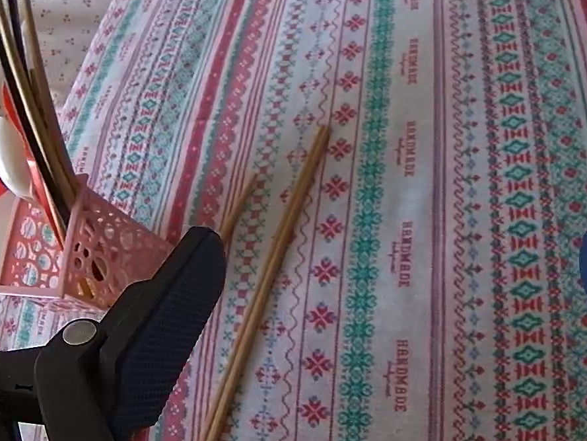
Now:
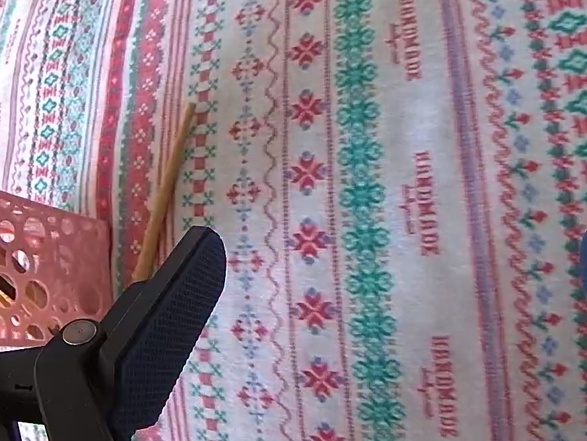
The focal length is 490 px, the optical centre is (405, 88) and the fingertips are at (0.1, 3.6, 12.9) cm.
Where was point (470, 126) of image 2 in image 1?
[441, 208]
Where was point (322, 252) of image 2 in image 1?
[333, 279]
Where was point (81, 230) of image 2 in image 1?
[157, 247]
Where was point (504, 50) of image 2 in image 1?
[470, 162]
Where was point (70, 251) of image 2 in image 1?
[147, 258]
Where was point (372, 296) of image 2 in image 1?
[361, 310]
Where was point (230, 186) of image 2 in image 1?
[275, 231]
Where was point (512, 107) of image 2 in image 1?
[470, 199]
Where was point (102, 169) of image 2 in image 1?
[176, 210]
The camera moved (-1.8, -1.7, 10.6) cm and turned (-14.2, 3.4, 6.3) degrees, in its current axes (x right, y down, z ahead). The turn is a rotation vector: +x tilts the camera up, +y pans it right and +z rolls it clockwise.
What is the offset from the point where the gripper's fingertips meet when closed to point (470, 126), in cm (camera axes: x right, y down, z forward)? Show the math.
Match in image 1: (441, 208)
Lens distortion: small
With the camera's turn undone = (441, 208) rotated by (14.2, -3.4, -6.3) degrees = (417, 81)
Parallax in x = 417 - 470 = -53 px
Pixels from centre = 417 - 405 = 12 px
Depth = (focal length × move right - pixels from centre × move ahead) / parallax = (490 × (-1.8) - 12 × 10.6) / (-53) = (-882 - 127.2) / (-53) = -1009.2 / (-53) = 19.0 cm
Right of the camera = (x - centre x) × depth / focal length = (470 - 405) × 19.0 / 490 = 2.5 cm
Down from the camera = (y - centre y) × depth / focal length = (126 - 88) × 19.0 / 490 = 1.5 cm
From the fingertips = (right, down, depth) - fingertips = (2.5, 1.5, 19.0) - (0.1, 3.6, 12.9) = (2.4, -2.1, 6.1) cm
Between the fingers? no
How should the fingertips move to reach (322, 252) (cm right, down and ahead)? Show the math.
Match in image 1: (333, 279)
Lens distortion: too large to triangulate
Depth by eye ≈ 18.9 cm
Right of the camera ≈ -3.4 cm
Down from the camera ≈ 6.6 cm
From the fingertips = (right, down, depth) - fingertips = (-3.4, 6.6, 18.9) - (0.1, 3.6, 12.9) = (-3.5, 3.0, 6.0) cm
Between the fingers? no
